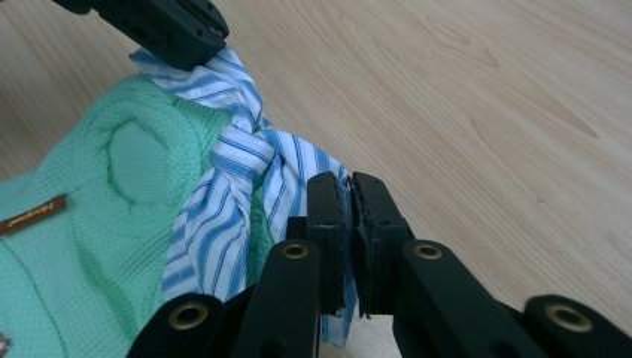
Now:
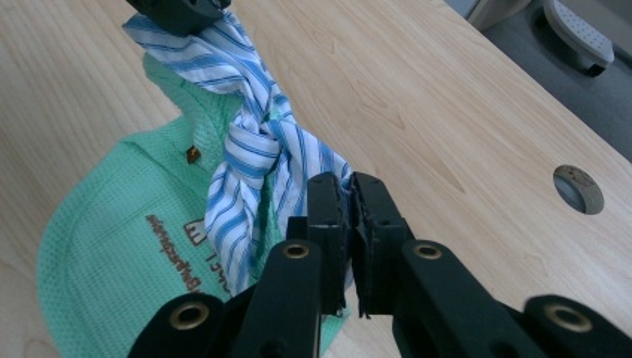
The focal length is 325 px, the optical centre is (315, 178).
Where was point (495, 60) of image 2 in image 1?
out of view
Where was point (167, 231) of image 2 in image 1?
hidden
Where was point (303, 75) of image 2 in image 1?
[358, 19]
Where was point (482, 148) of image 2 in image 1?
[609, 76]
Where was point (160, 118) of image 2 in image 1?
hidden
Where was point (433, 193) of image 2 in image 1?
[552, 142]
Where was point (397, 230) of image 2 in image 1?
on the gripper
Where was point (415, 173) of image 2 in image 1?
[523, 120]
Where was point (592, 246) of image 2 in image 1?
out of view
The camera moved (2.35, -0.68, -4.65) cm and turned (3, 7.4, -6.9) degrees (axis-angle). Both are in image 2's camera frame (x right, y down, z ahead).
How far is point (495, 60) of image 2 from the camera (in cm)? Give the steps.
Match in image 1: out of view, so can't triangulate
Depth by eye ≈ 34.9 cm
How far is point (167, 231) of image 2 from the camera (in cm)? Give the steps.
Match in image 1: hidden, so can't triangulate
Depth by eye ≈ 19.4 cm
